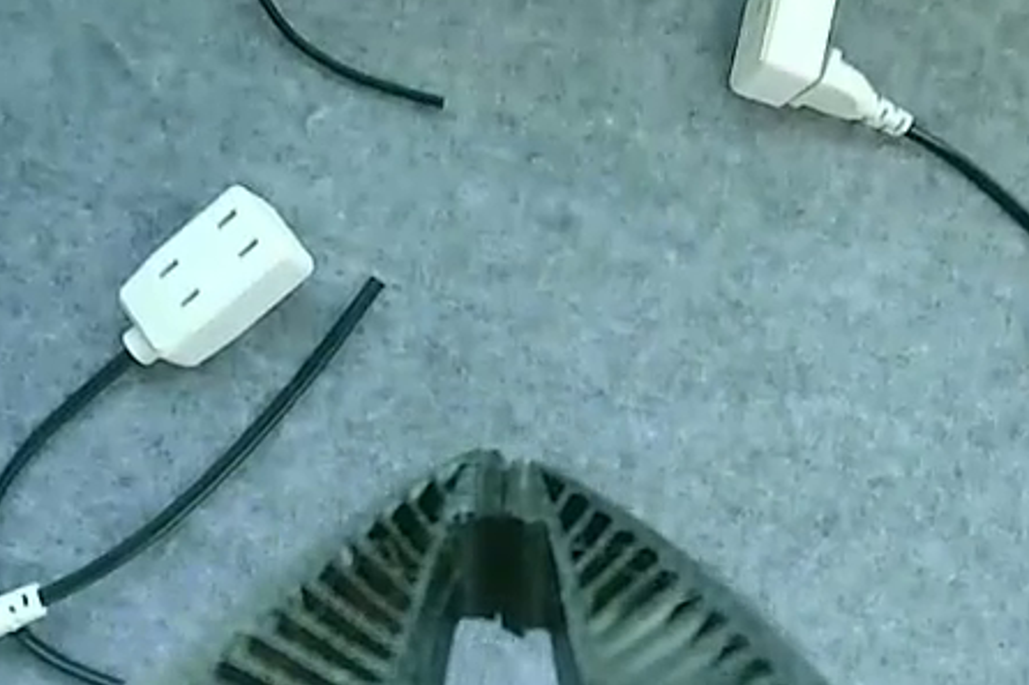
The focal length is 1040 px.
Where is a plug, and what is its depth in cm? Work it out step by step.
Position in the image: (211, 282)
Endpoints: (130, 349), (282, 221)
Apparent size = √((282 − 130)² + (349 − 221)²) = 199 px
Real size ≈ 5.7 cm
Distance from the camera = focal length × real size / apparent size = 1040 × 5.7 / 199 = 29.8 cm
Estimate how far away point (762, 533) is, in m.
0.322
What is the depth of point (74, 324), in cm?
31.1
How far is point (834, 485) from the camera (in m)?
0.328
